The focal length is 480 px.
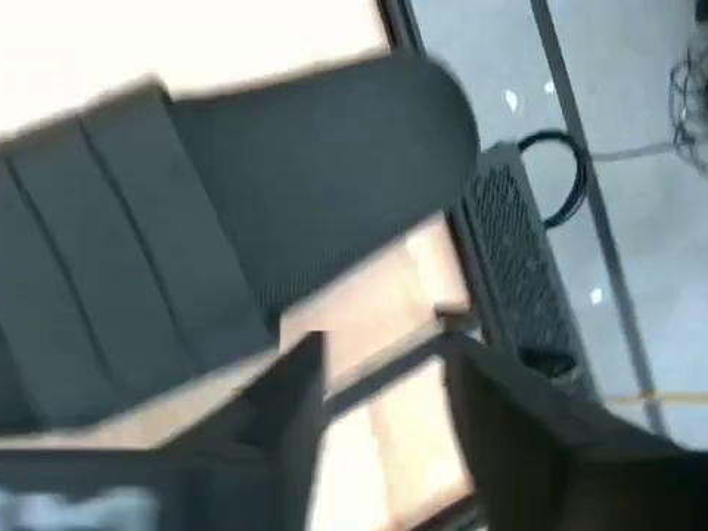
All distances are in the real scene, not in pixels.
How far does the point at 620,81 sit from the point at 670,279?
70.6 cm

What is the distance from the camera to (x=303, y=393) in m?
0.071

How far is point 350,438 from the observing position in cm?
38.0

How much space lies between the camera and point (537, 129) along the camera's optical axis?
59.00 inches

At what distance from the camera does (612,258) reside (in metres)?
1.595

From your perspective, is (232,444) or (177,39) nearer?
(232,444)

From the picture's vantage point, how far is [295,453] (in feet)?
0.215

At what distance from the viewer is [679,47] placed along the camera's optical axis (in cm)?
177.5

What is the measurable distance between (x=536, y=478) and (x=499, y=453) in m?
0.011

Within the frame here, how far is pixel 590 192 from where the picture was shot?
157.4 centimetres

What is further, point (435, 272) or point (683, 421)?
point (683, 421)

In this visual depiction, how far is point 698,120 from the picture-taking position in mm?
1778

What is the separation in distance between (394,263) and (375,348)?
74mm

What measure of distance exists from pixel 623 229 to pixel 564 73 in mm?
552

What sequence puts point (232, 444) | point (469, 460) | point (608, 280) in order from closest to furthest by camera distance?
point (232, 444) → point (469, 460) → point (608, 280)

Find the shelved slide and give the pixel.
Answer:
(189, 280)

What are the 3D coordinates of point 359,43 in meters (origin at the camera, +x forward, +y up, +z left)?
(0.413, 0.194, -0.004)

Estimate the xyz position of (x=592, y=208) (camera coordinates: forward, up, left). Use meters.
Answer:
(1.573, 0.186, -0.777)
